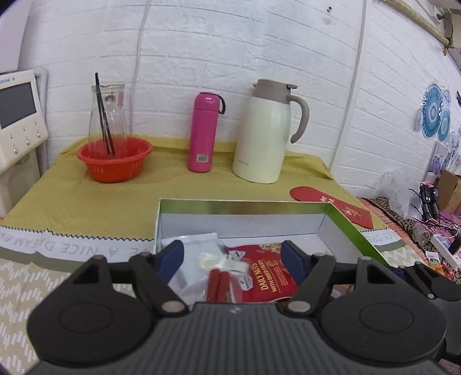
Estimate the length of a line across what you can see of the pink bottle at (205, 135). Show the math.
Physical span ≈ 19.9 cm
Edges: (201, 172), (211, 92)
Span in the image = sqrt((211 - 201)^2 + (172 - 92)^2) = 81 px
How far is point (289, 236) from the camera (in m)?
0.352
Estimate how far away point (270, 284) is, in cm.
21.9
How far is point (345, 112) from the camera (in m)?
0.641
